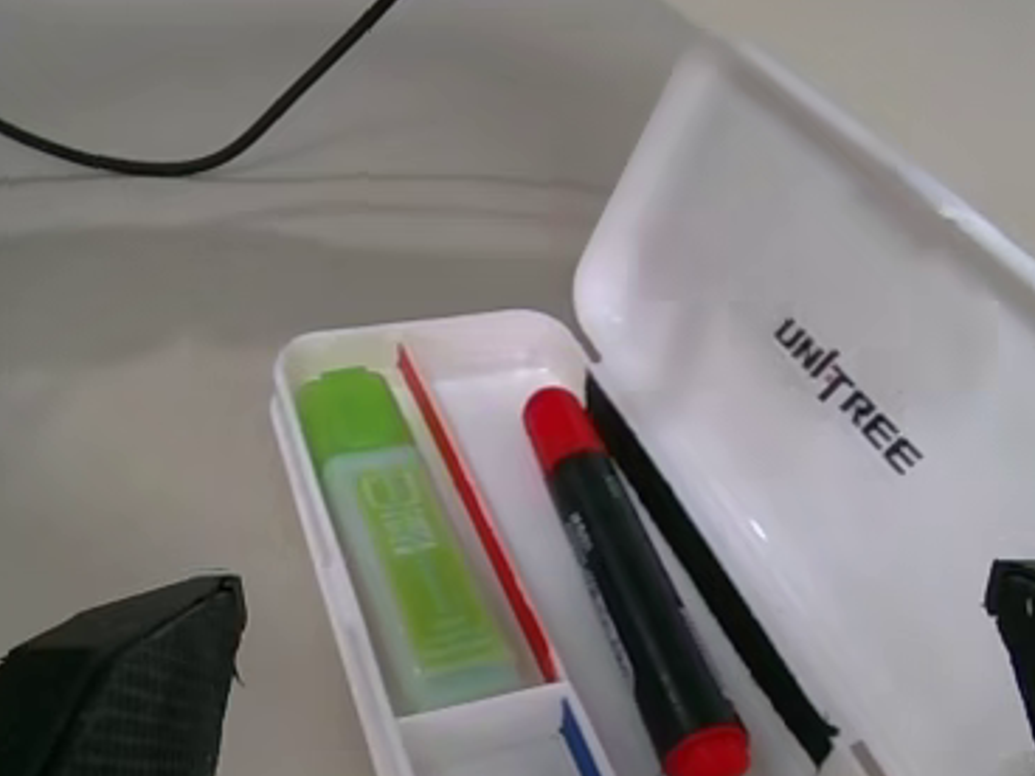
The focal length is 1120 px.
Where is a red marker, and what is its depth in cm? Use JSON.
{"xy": [696, 729], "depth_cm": 22.0}
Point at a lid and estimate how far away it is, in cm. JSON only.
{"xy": [876, 406], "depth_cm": 22.9}
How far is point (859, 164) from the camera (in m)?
0.23
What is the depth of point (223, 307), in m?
0.36
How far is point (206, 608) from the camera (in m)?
0.09
